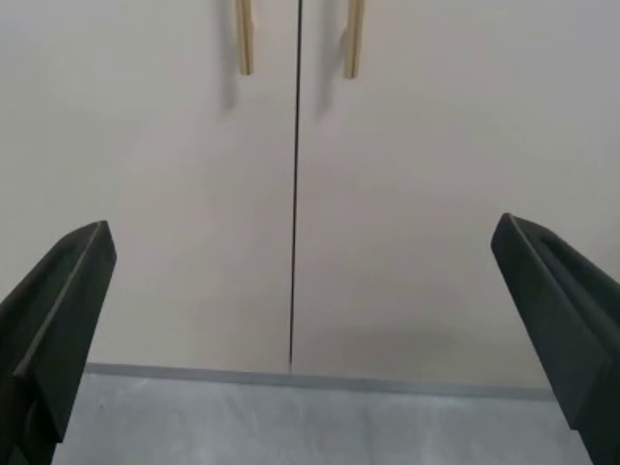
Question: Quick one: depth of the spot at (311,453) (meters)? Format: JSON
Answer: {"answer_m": 0.703}

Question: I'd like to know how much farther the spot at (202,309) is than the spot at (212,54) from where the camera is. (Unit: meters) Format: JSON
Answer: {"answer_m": 0.190}

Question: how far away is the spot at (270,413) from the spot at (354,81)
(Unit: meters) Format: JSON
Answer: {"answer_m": 0.507}

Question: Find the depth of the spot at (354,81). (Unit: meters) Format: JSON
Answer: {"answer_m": 0.411}

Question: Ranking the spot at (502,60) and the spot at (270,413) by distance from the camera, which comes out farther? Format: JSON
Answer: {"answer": "spot at (270,413)"}

